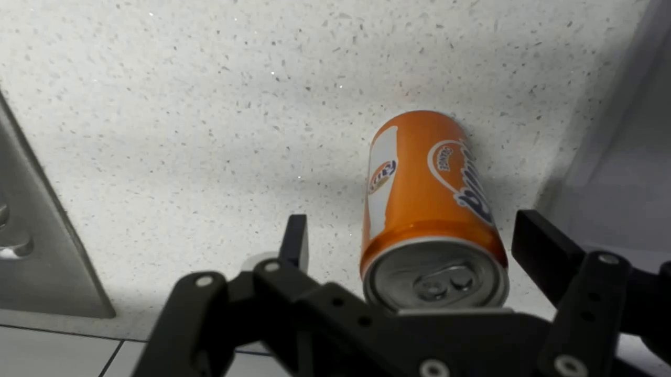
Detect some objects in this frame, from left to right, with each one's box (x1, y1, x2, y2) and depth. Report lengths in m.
stainless steel sink: [0, 96, 115, 318], 0.332 m
orange soda can: [360, 111, 509, 312], 0.132 m

